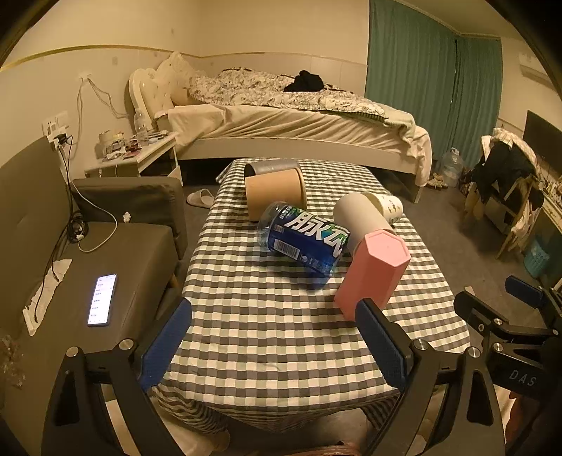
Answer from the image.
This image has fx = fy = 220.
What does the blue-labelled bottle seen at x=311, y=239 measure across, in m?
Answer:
0.060
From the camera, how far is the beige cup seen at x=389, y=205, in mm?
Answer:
319
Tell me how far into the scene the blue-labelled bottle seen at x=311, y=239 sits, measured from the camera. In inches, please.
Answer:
9.7
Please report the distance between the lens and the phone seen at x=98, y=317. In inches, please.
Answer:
15.0
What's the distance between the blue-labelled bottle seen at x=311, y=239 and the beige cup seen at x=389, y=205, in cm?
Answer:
17.5
